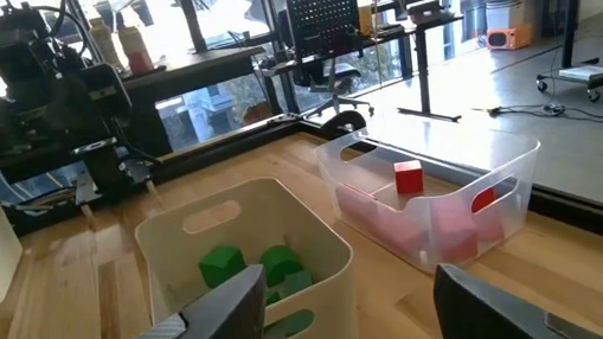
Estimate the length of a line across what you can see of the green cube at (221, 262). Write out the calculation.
True size: about 4.2 cm
Edges: (202, 275), (240, 251)
Size in pixels = sqrt((240 - 202)^2 + (275 - 251)^2) = 45 px
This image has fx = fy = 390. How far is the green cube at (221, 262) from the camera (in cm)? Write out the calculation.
Depth = focal length * true size / size in pixels = 390 * 4.2 / 45 = 36.4 cm
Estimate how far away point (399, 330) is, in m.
0.290
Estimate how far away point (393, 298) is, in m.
0.320
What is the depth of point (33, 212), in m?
0.625
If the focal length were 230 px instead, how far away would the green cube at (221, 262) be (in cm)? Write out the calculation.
Depth = focal length * true size / size in pixels = 230 * 4.2 / 45 = 21.5 cm
